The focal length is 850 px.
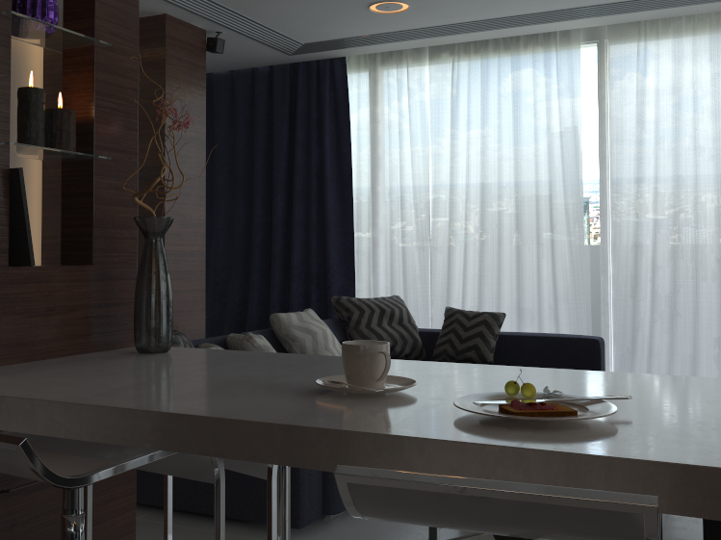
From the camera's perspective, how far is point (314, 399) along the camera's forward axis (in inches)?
56.4

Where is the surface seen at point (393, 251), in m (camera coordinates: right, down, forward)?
(0.25, -0.14, 6.49)

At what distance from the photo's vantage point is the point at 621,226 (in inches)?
228

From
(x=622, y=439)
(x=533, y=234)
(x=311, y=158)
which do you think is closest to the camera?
(x=622, y=439)

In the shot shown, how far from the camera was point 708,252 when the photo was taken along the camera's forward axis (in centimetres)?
562

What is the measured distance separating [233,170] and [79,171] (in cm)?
493

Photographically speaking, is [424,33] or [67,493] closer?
[67,493]

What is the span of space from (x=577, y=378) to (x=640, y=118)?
4.38 metres

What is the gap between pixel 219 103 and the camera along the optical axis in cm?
700

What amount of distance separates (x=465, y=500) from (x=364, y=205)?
5646 mm

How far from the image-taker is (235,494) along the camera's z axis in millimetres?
3173

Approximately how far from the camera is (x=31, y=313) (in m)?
1.92

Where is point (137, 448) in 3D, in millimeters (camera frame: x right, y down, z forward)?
(-386, 307, 1468)

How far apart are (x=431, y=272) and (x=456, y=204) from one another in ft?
1.78

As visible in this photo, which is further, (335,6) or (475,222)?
(475,222)

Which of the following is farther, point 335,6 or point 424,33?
point 424,33

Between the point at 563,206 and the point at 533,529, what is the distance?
5.17 metres

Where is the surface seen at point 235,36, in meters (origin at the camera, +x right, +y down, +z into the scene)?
(-0.88, -1.64, 5.86)

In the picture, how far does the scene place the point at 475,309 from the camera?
628cm

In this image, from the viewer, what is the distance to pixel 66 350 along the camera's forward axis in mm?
2027

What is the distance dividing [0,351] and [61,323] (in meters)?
0.19

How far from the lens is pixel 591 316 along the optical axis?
6.03 metres

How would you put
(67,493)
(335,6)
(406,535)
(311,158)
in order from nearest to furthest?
(67,493), (406,535), (335,6), (311,158)
